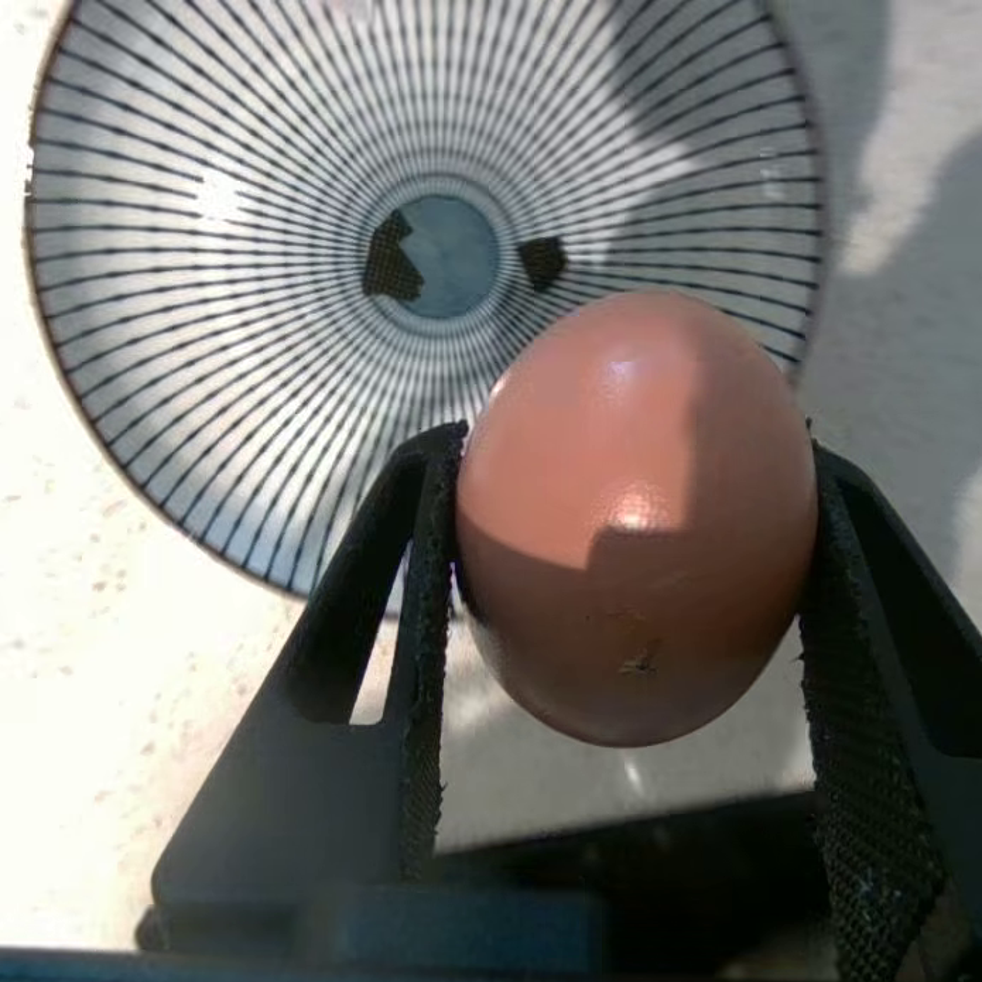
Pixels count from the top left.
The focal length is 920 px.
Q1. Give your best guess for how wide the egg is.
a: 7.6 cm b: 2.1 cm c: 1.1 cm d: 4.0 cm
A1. d: 4.0 cm

